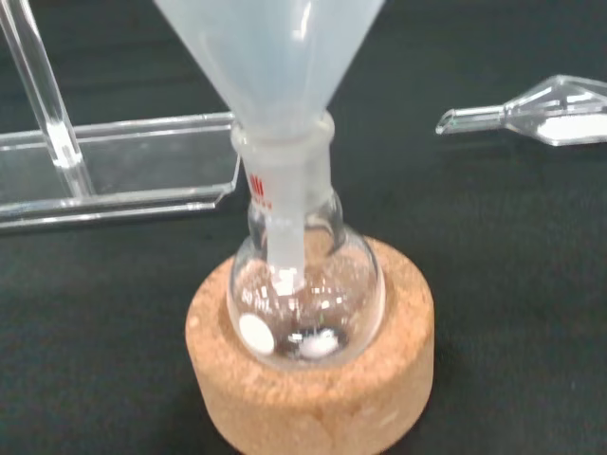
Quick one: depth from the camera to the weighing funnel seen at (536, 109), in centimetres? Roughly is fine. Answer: approximately 31cm
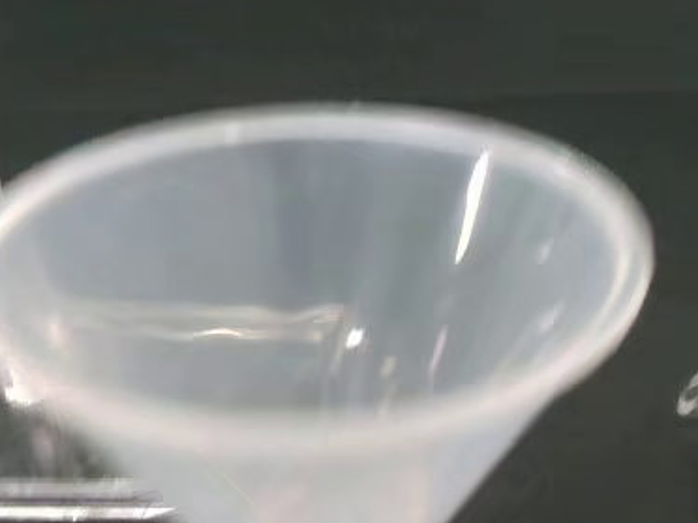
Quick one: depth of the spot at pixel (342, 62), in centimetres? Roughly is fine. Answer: approximately 66cm
